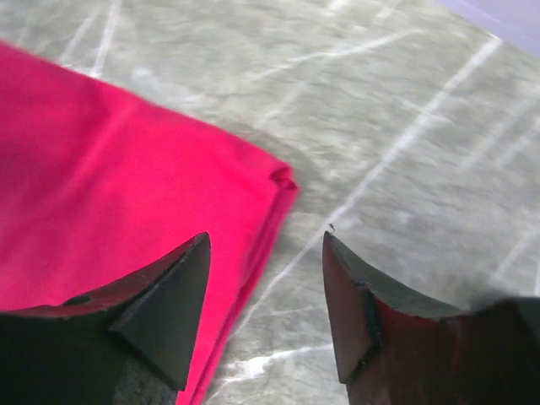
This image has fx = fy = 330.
Measure how much further back the point at (217, 225) is relative to the point at (369, 348).
(1) 0.122 meters (2) 0.205 meters
=> (1) 0.122 meters
farther from camera: the point at (159, 327) than the point at (421, 152)?
(1) Yes (2) No
=> (2) No
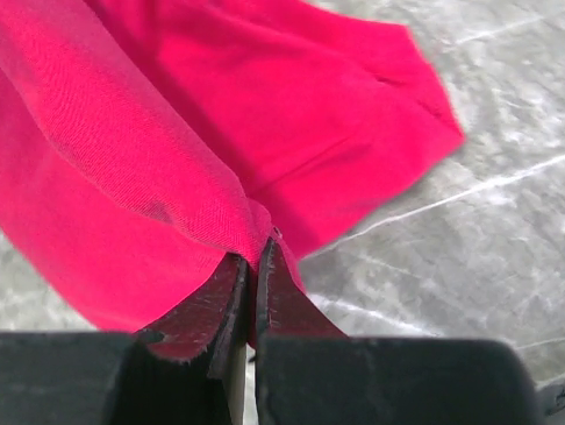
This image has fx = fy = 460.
Measure how much further back the point at (455, 107) is relative to the point at (177, 411).
(1) 0.137 meters (2) 0.194 meters
=> (2) 0.194 meters
farther from camera: the point at (560, 19) than the point at (491, 382)?
(1) Yes (2) No
=> (1) Yes
